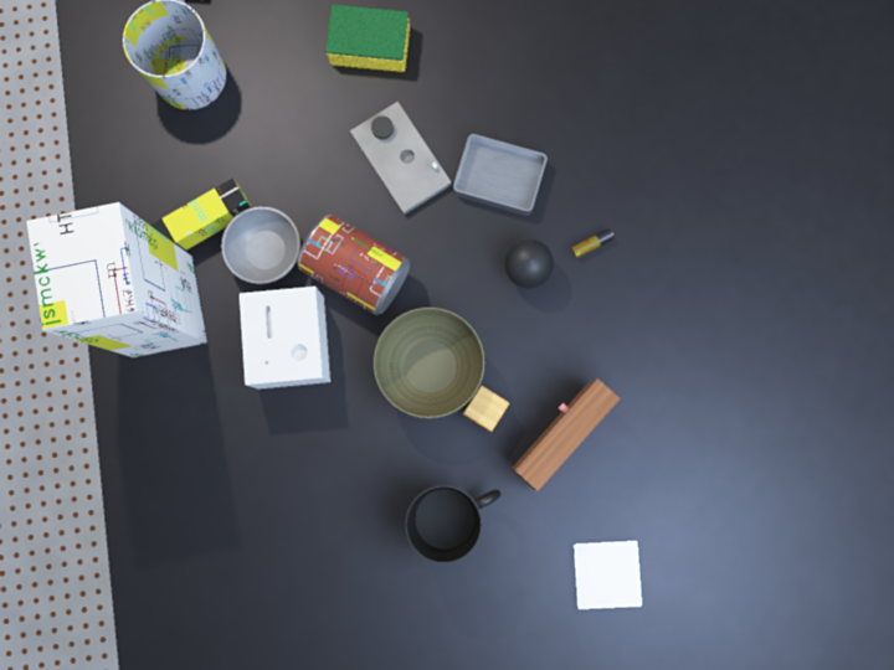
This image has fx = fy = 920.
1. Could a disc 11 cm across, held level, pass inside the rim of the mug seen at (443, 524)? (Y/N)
N
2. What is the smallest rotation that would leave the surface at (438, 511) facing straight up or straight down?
0°
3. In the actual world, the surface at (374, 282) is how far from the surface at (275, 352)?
13 cm
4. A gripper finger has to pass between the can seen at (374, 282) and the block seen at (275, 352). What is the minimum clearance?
1 cm
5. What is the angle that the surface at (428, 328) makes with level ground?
47°
